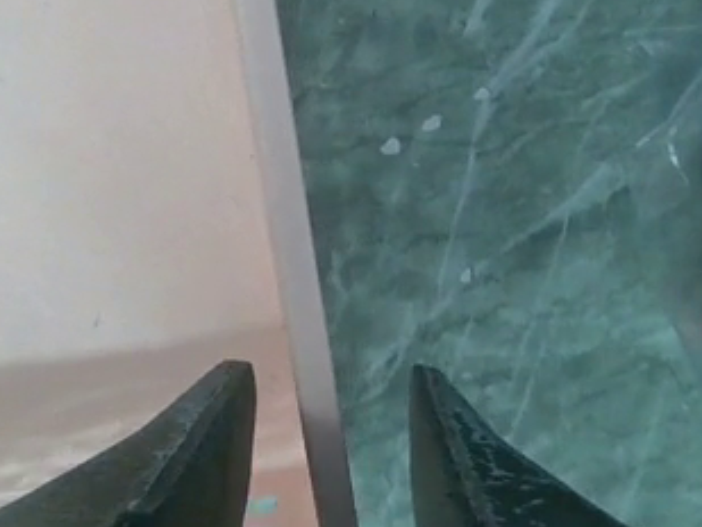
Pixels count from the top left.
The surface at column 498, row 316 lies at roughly 0.214 m from the camera.
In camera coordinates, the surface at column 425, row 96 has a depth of 0.206 m.
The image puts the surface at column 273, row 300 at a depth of 0.214 m.
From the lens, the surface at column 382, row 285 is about 0.212 m away.
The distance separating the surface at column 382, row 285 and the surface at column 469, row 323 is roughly 0.023 m.
